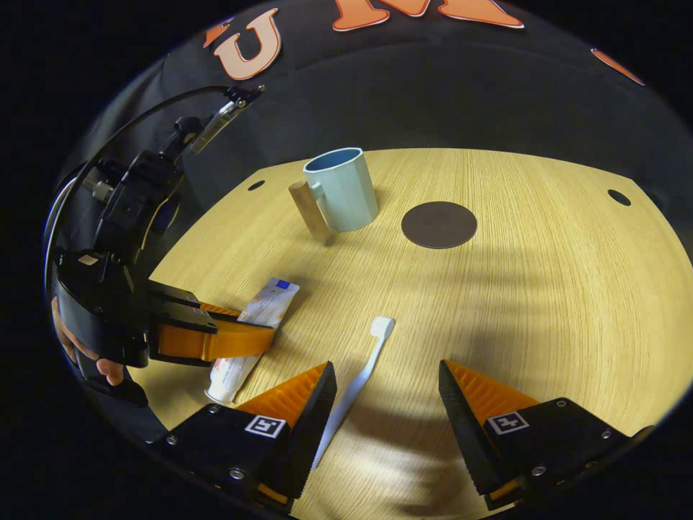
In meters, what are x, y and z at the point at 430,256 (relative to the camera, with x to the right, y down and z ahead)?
(0.086, -0.005, 0.228)

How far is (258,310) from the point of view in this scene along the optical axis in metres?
0.213

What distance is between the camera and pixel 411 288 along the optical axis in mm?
208

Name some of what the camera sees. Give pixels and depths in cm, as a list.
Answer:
- toothbrush [370, 354]: 17.5 cm
- cup [345, 188]: 25.3 cm
- toothpaste [269, 300]: 21.7 cm

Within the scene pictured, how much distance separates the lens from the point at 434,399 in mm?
131

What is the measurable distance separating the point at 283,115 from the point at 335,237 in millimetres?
488

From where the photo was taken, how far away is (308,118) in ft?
1.593

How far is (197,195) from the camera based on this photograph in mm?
918

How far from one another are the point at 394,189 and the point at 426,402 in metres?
0.326

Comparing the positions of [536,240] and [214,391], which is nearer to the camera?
[214,391]

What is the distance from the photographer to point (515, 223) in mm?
221

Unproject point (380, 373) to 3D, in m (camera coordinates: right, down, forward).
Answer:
(0.024, 0.100, 0.161)

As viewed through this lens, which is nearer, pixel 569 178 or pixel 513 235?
pixel 513 235

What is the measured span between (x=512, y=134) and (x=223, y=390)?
0.626 metres

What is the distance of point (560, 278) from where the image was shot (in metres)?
0.152

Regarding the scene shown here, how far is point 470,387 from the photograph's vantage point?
3.56 inches

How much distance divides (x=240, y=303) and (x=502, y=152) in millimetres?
562

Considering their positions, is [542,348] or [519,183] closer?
[542,348]
